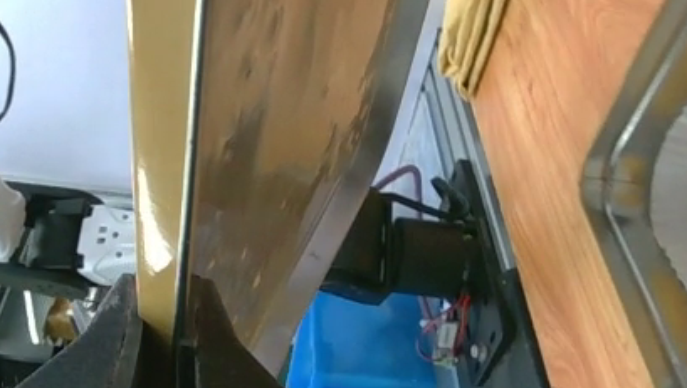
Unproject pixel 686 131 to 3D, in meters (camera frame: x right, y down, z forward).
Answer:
(0.133, -0.025, 0.317)

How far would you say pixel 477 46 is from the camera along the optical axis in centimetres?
65.1

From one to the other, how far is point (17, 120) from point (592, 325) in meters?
0.715

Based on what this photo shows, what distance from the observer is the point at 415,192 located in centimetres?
80.6

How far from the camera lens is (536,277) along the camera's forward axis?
1.643ft

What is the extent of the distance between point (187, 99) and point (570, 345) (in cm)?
39.6

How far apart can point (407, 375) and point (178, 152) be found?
1.970 feet

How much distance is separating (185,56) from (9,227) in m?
0.557

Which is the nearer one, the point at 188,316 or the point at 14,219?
the point at 188,316

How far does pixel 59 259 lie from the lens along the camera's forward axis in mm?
605

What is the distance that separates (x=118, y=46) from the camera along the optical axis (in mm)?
806

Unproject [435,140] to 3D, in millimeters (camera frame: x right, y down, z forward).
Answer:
(90, -55, 774)

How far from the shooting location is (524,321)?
1.672ft

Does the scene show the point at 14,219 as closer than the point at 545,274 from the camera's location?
No

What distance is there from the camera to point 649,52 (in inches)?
11.76

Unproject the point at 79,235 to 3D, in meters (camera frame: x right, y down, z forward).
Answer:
(-0.234, 0.038, 0.615)

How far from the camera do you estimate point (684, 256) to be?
0.307 meters

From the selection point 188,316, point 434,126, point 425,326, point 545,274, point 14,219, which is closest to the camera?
point 188,316

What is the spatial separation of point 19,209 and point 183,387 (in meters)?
0.572

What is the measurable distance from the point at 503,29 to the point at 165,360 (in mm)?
579

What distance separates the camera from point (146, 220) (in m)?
0.102

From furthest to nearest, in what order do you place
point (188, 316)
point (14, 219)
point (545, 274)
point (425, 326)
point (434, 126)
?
point (434, 126)
point (425, 326)
point (14, 219)
point (545, 274)
point (188, 316)
